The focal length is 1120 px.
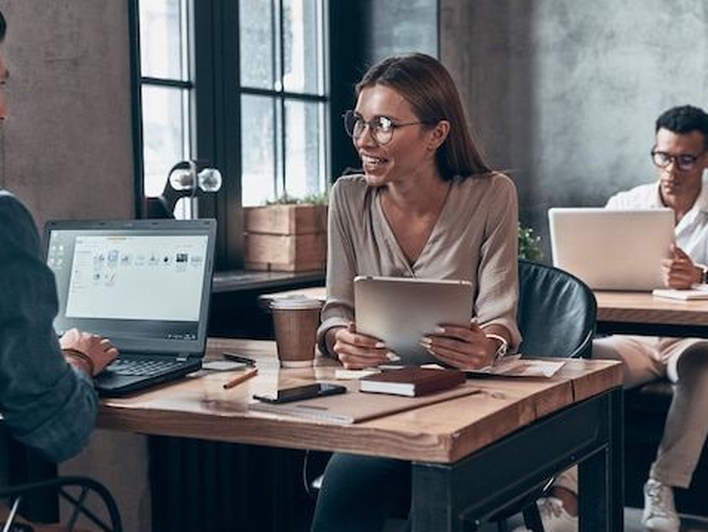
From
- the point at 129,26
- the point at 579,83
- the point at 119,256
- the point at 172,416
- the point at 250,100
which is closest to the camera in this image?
the point at 172,416

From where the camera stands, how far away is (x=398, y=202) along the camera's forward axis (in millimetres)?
2635

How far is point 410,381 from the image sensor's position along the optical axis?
71.3 inches

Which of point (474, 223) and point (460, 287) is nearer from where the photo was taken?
point (460, 287)

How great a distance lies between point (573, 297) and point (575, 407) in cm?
61

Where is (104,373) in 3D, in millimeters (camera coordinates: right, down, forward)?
(-448, 193, 2007)

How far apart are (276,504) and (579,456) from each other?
72.8 inches

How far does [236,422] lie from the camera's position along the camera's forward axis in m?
1.70

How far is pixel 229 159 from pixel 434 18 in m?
1.31

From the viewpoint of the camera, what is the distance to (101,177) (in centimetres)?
323

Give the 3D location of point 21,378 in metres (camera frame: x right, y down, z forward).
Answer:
(-0.46, 0.16, 1.56)

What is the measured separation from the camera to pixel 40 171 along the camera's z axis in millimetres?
3024

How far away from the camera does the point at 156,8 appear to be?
3.70 m

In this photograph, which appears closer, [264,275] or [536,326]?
[536,326]

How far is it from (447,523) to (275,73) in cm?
301

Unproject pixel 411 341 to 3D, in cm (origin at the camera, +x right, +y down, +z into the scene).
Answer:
(11, 14, 209)

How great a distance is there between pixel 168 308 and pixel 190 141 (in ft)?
5.78

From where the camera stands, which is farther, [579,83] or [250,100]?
[579,83]

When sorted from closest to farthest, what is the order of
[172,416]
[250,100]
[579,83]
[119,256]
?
[172,416] → [119,256] → [250,100] → [579,83]

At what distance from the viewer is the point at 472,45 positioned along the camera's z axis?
5137mm

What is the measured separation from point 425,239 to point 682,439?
171cm

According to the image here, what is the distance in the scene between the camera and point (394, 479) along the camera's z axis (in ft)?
7.48

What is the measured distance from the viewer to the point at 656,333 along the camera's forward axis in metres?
3.28
